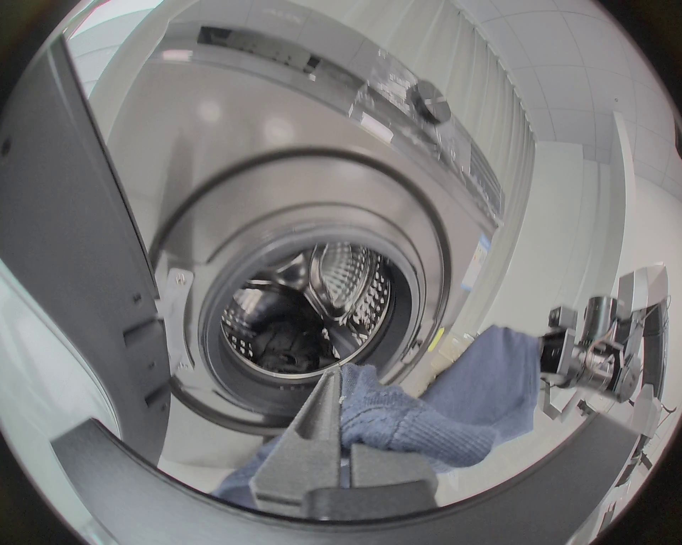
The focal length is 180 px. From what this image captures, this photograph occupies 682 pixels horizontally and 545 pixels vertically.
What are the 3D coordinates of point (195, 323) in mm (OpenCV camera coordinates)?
(-153, 55, 159)

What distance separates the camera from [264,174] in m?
0.143

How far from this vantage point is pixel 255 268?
165 millimetres

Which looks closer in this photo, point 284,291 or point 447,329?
point 447,329

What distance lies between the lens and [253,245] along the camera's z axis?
0.525 ft

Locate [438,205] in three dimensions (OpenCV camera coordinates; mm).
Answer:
(132, -89, 223)

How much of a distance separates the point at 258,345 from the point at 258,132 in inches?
17.60

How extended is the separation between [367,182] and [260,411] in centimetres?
35.4

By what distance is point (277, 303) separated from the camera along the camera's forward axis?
0.503 m

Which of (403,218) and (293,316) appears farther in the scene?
(293,316)

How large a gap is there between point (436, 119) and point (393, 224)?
0.137 m

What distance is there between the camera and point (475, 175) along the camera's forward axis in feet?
0.742

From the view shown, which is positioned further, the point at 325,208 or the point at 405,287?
the point at 405,287

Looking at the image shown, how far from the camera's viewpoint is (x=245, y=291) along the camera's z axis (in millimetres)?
465

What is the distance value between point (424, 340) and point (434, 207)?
258 mm

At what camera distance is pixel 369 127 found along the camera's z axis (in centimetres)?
15.2

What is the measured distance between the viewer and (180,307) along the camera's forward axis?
14.8cm

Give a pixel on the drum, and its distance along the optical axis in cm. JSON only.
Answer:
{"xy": [291, 347], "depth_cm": 42.6}
